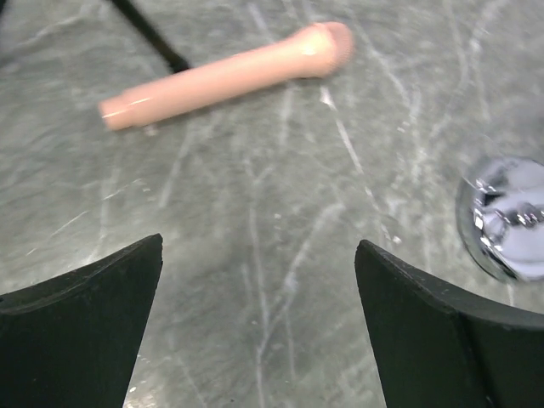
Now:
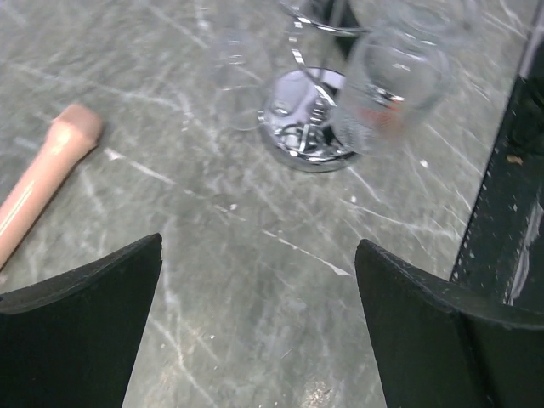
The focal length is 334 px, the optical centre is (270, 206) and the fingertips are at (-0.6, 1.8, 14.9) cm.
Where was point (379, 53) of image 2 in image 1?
out of view
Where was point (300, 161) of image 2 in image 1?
[479, 245]
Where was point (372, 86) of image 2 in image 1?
out of view
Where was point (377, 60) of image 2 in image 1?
out of view
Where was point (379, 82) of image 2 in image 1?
out of view
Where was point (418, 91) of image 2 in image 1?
out of view
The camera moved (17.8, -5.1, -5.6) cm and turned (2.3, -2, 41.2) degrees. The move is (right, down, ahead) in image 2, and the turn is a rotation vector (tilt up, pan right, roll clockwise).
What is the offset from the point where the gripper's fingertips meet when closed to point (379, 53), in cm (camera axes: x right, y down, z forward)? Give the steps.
In image 1: out of view, so can't triangulate
Depth ≈ 21.3 cm
Right of the camera ≈ 7.0 cm
Down from the camera ≈ -9.9 cm
Offset = (right, down, depth) - fingertips = (7.0, -9.9, 21.3) - (-0.6, 1.8, 14.9) = (7.6, -11.7, 6.4) cm
If I closed now, would that point be between the fingertips? no
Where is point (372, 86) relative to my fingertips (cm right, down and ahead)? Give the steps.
In image 1: out of view, so can't triangulate
Depth ≈ 21.5 cm
Right of the camera = (x - centre x) × depth / focal length = (372 - 270) × 21.5 / 334 = 6.6 cm
Down from the camera = (y - centre y) × depth / focal length = (86 - 206) × 21.5 / 334 = -7.7 cm
Offset = (right, down, depth) - fingertips = (6.6, -7.7, 21.5) - (-0.6, 1.8, 14.9) = (7.2, -9.5, 6.6) cm
If I closed now, would that point be between the fingertips? no
